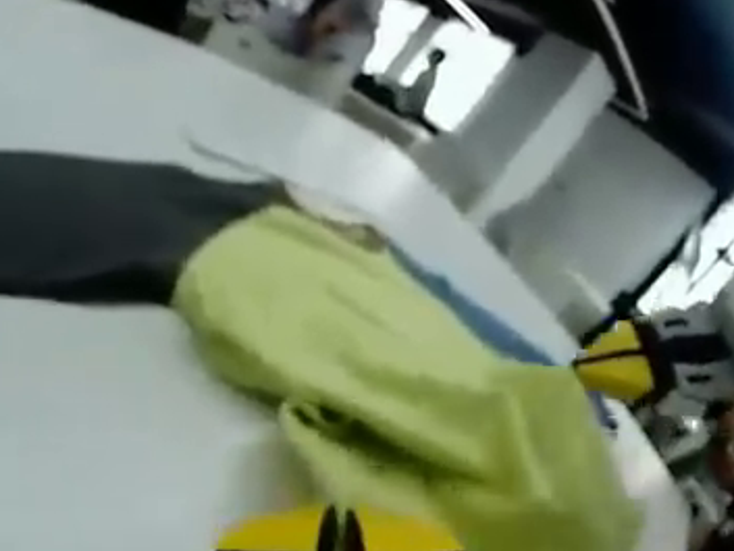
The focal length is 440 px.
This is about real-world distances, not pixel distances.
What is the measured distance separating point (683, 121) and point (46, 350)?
5.310m

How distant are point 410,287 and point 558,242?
14.594 feet

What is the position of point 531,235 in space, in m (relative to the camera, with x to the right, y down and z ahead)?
(1.783, -0.455, 4.571)

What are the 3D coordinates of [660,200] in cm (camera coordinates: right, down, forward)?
(302.2, -84.5, 379.0)

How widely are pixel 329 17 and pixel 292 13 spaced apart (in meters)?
0.358

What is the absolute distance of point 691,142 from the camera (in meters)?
3.612

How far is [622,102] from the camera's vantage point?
4.129 meters

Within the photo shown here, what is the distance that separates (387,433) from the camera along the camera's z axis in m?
0.195

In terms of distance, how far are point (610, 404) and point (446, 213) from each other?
0.498 meters

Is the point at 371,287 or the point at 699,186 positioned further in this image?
the point at 699,186

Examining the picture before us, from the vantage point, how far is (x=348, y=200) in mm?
528

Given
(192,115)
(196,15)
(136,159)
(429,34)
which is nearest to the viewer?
(136,159)

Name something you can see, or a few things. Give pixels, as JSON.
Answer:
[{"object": "yellow-green garment", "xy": [381, 364]}]

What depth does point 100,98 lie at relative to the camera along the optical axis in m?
0.345

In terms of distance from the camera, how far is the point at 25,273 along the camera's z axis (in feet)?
0.501

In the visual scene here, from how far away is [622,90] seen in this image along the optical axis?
394.2 cm

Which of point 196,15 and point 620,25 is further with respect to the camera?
point 620,25

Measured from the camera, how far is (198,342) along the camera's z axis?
0.198 metres
